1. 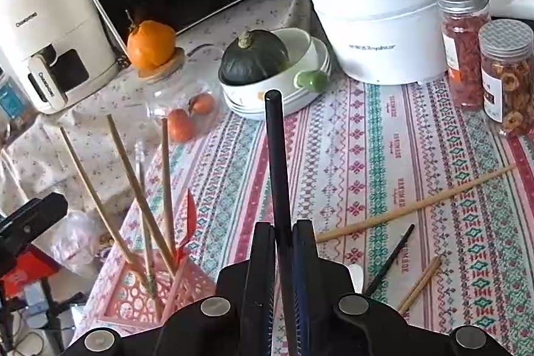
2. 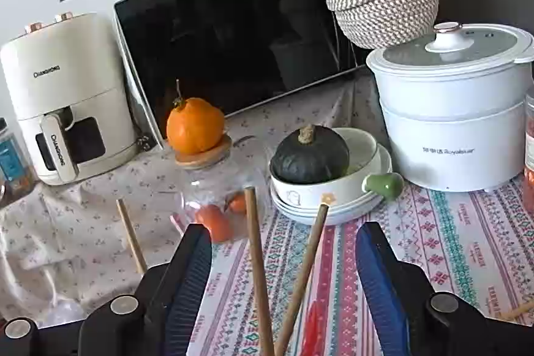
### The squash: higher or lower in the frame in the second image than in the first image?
Lower.

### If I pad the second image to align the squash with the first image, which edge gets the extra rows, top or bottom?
Bottom.

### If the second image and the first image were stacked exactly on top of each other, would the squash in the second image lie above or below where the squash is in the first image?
Below.

